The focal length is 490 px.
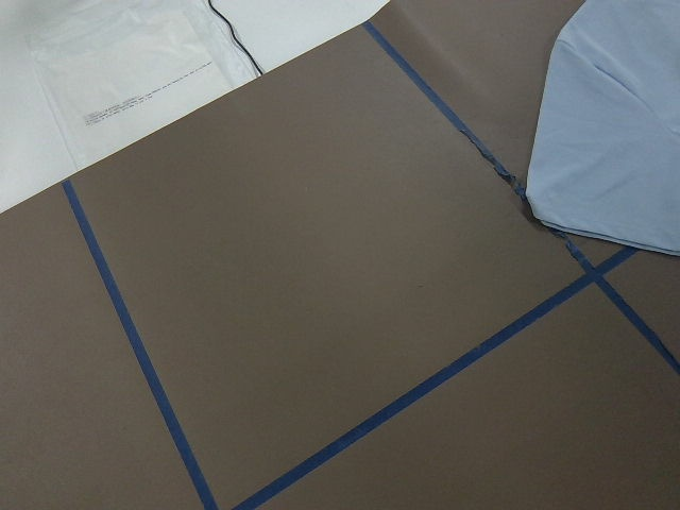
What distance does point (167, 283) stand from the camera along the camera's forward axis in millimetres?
498

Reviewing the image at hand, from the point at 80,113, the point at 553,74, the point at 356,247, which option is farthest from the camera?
the point at 80,113

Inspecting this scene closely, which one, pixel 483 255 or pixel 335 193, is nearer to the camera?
pixel 483 255

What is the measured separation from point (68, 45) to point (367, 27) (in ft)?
1.649

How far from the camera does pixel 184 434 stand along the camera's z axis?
44.1cm

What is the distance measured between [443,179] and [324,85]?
0.606 feet

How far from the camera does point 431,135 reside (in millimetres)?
541

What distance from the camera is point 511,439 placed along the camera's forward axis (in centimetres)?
41.9

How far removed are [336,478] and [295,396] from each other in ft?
0.252

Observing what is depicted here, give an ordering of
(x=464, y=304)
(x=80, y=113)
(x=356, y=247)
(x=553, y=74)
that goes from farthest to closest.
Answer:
(x=80, y=113) > (x=553, y=74) > (x=356, y=247) > (x=464, y=304)

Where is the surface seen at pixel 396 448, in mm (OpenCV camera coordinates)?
(48, 163, 423)

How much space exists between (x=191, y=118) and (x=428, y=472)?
0.452 meters

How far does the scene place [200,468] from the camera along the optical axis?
1.406ft

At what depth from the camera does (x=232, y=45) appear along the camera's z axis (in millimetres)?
758

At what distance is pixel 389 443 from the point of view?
1.393ft

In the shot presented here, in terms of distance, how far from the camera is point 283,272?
0.493 metres

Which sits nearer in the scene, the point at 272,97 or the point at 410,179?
the point at 410,179

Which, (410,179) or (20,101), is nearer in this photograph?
(410,179)

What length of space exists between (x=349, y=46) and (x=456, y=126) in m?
0.172

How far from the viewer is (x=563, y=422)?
16.54 inches

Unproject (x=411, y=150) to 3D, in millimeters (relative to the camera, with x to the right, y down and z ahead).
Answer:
(77, -117, 536)

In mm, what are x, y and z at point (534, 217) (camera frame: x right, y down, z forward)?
(194, -41, 493)

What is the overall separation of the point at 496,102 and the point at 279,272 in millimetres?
306
